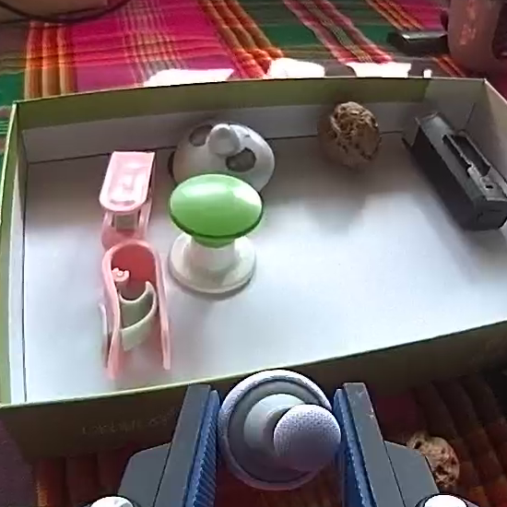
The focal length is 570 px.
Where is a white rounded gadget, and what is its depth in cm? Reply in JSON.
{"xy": [276, 422], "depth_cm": 10.4}
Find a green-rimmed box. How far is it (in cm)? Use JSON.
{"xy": [368, 285], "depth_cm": 22.2}
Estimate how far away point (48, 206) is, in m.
0.228
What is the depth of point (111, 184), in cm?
20.8
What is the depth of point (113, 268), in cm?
19.2
